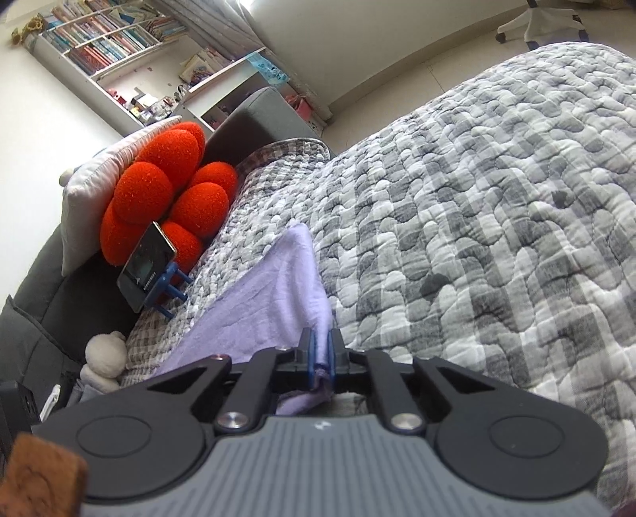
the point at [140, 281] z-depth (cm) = 45
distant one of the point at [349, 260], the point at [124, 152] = point at [124, 152]
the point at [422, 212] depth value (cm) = 18
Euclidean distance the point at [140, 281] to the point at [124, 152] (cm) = 31
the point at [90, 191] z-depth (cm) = 43
